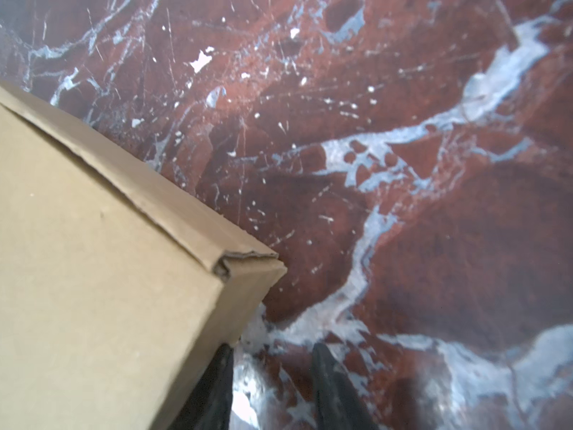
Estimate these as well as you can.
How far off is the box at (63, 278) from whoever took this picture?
7.2cm
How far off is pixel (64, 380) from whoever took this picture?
6.6cm
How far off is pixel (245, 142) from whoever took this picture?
11.8cm
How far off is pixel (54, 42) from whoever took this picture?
16.4cm
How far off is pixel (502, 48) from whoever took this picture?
9.7cm
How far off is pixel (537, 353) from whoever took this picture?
8.4cm
